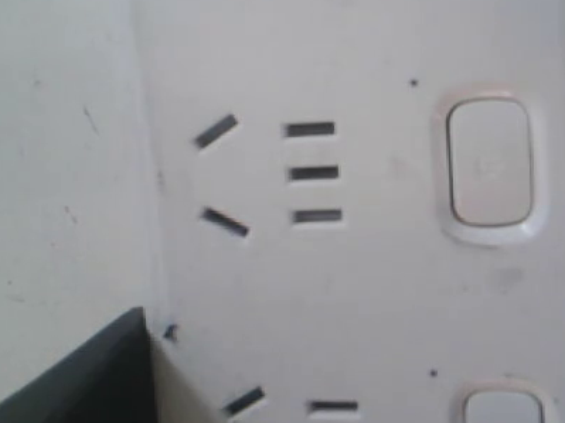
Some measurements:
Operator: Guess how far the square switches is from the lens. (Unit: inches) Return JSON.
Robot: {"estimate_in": 3.4}
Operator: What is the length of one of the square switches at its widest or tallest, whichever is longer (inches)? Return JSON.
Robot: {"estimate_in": 0.6}
